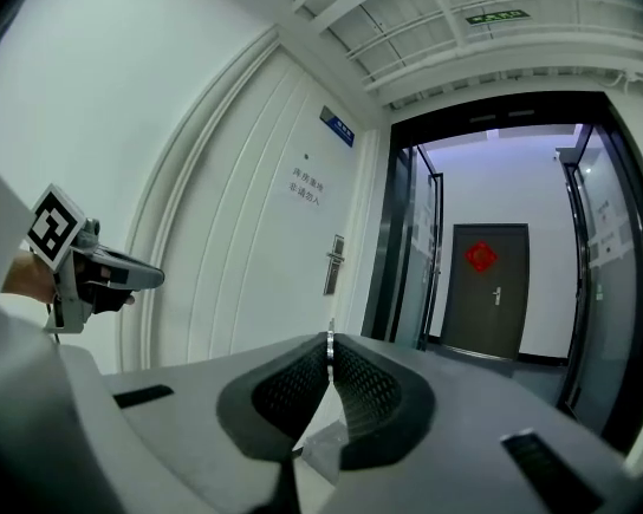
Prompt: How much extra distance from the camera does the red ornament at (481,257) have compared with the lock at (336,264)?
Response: 1.49 m.

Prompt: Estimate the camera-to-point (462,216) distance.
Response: 2.81 m.

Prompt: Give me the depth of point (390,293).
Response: 1.18 m.

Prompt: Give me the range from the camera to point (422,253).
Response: 1.43 m.

